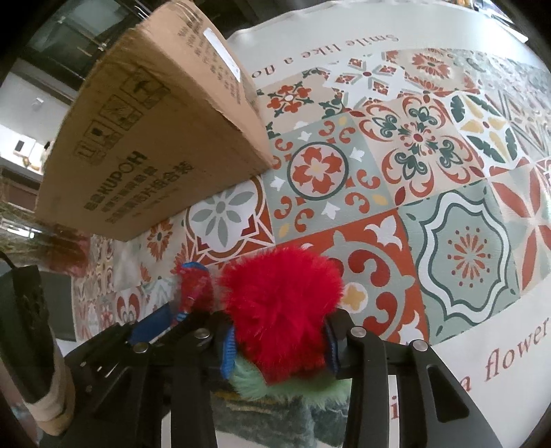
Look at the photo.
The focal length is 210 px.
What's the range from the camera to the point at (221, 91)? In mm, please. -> Around 104mm
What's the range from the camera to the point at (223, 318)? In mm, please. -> Around 90mm
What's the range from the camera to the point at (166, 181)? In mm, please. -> Around 147mm
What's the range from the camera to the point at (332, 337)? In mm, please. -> Around 75mm
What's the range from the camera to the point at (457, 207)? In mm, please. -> Around 111mm
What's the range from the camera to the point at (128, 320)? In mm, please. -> Around 219mm
